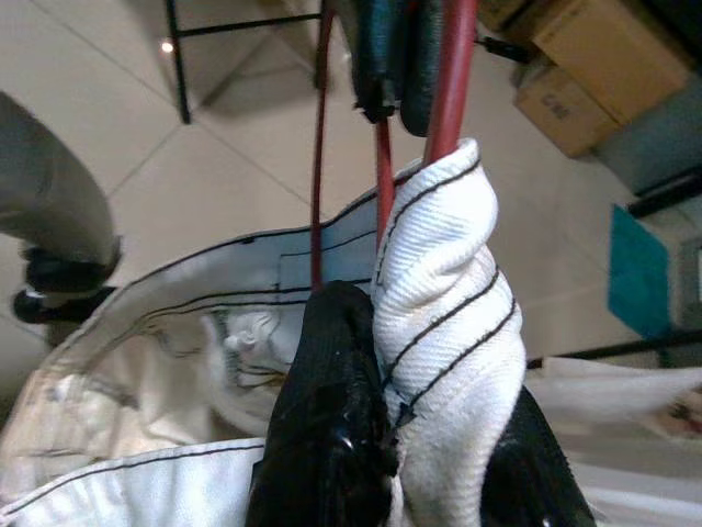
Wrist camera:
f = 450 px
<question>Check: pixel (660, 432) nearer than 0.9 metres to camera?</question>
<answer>yes</answer>
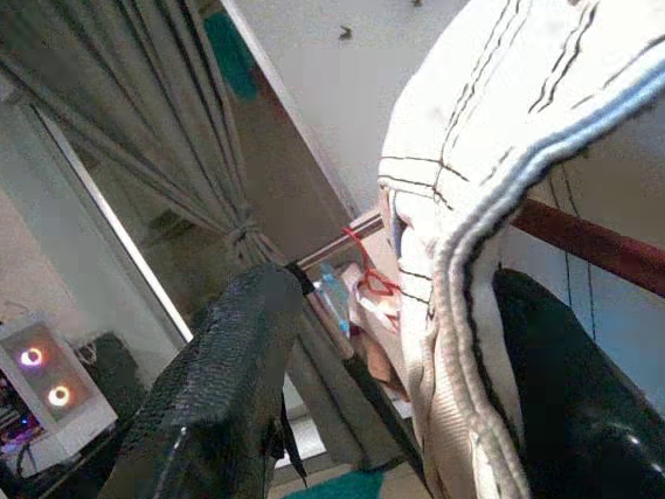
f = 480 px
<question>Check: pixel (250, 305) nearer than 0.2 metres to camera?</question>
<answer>yes</answer>
